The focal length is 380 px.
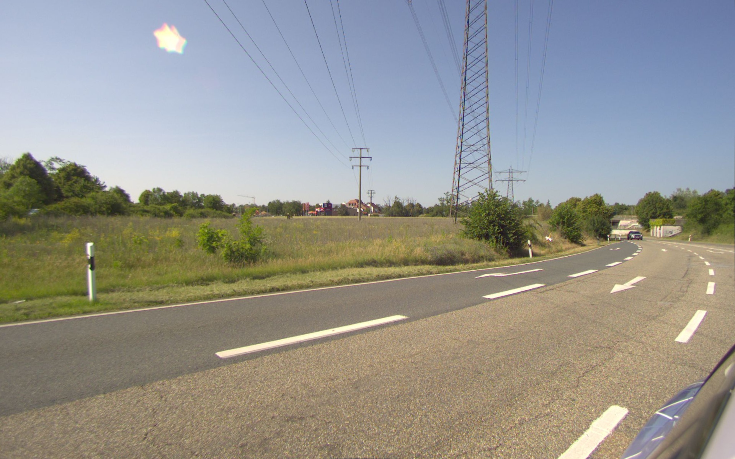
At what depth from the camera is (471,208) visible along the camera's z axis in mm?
24961

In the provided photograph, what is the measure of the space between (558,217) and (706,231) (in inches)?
1871

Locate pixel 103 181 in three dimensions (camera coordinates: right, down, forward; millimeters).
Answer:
(-38164, -6200, 56008)

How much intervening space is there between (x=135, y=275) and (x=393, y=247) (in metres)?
11.0

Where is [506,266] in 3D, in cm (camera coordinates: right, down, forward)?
(594, 166, 1569)

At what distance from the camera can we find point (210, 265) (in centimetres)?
1203

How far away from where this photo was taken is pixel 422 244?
18.3 meters

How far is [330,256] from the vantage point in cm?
1362

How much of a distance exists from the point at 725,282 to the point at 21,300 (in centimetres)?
1768

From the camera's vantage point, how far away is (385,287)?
9614 mm

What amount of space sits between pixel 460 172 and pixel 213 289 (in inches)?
2334

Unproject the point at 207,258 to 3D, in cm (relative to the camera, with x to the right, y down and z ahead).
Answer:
(-536, 111, 1312)

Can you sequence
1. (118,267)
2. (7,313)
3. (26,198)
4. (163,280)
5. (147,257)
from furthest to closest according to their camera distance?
1. (26,198)
2. (147,257)
3. (118,267)
4. (163,280)
5. (7,313)

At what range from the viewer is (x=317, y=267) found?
1216 centimetres

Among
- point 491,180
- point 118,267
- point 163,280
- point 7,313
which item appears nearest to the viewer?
point 7,313

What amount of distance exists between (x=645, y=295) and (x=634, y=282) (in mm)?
2382

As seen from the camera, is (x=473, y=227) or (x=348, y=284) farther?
(x=473, y=227)

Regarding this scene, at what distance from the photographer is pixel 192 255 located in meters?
13.3

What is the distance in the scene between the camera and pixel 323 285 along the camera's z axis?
9825mm

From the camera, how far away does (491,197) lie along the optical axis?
2487cm

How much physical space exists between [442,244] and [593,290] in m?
10.2

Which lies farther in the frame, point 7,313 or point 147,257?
point 147,257

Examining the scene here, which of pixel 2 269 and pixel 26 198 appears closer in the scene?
pixel 2 269
